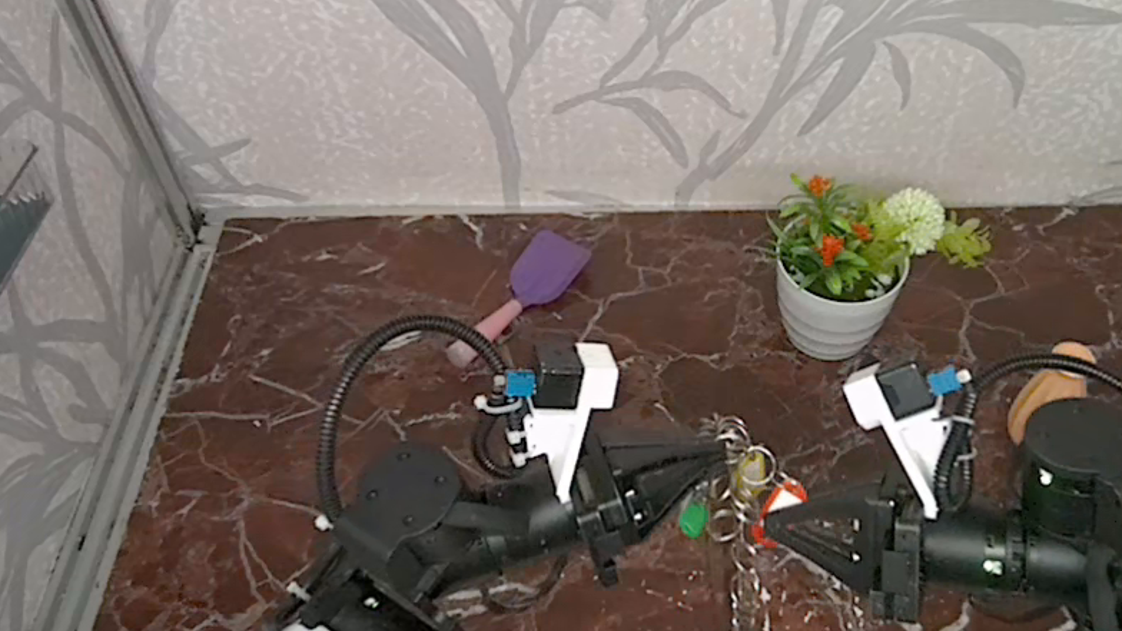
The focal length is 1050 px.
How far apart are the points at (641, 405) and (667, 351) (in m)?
0.073
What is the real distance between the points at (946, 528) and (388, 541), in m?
0.316
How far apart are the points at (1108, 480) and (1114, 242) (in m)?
0.769
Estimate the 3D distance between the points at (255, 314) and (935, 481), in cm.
80.7
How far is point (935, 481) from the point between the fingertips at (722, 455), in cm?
13.5
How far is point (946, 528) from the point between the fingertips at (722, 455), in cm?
14.3
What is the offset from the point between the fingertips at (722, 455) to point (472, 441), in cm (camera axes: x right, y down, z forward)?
-15.3, -1.3, -3.3
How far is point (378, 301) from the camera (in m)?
1.156
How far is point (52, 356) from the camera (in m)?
1.015
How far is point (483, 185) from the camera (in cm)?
125.2
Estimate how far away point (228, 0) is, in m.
1.051
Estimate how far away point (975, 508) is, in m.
0.618
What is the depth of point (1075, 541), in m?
0.565
